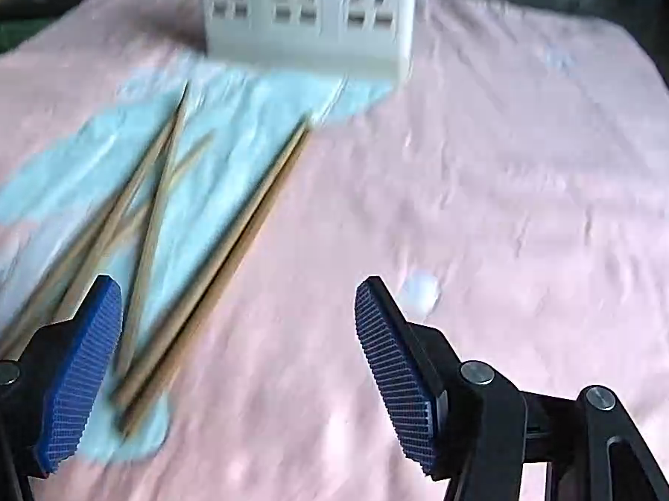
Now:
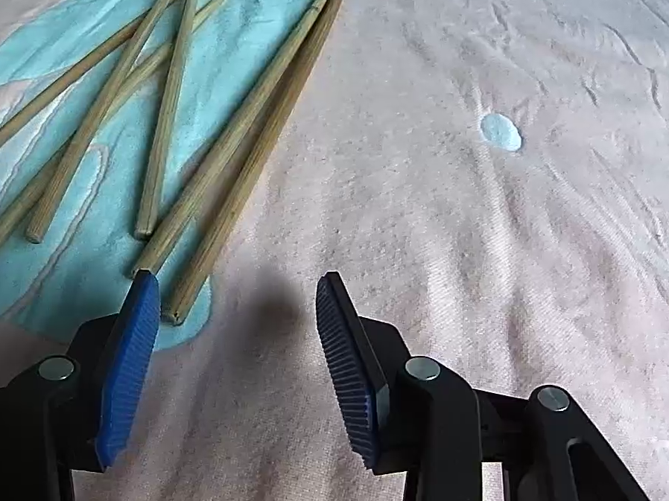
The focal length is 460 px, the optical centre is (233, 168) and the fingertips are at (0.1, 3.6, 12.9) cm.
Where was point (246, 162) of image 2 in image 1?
[194, 316]
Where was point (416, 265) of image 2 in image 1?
[321, 409]
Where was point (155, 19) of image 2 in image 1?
[140, 179]
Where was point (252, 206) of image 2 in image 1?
[203, 356]
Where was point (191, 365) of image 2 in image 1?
[150, 472]
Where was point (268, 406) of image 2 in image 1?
out of view
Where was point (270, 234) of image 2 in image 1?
[214, 379]
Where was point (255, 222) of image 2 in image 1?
[204, 370]
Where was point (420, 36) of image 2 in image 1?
[366, 194]
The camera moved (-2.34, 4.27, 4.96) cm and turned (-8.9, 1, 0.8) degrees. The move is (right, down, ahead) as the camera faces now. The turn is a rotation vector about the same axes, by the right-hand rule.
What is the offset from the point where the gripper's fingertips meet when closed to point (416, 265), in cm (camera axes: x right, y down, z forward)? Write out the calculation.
In image 1: (321, 409)
Lens distortion: noticeable, but triangulation still works here
Without the rotation = (321, 409) rotated by (8.9, -1, -0.8) degrees = (310, 322)
Disparity in x = 310 - 416 = -106 px
Pixels from centre = 310 - 233 = 77 px
Depth = (focal length * move right - pixels from centre * move ahead) / disparity = (460 * (-2.34) - 77 * 4.96) / (-106) = (-1076.4 - 381.92) / (-106) = -1458.32 / (-106) = 13.8 cm
Right of the camera ~ 5.9 cm
Down from the camera ~ 3.1 cm
From the fingertips = (right, down, depth) - fingertips = (5.9, 3.1, 13.8) - (0.1, 3.6, 12.9) = (5.8, -0.5, 0.9) cm
Would the fingertips close on that exact spot? no
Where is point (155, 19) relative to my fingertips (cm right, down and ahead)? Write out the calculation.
In image 1: (140, 179)
Lens distortion: too large to triangulate
Estimated depth ~ 25.6 cm
Right of the camera ~ -4.6 cm
Down from the camera ~ -8.7 cm
From the fingertips = (right, down, depth) - fingertips = (-4.6, -8.7, 25.6) - (0.1, 3.6, 12.9) = (-4.7, -12.3, 12.7) cm
Would the fingertips close on that exact spot? no
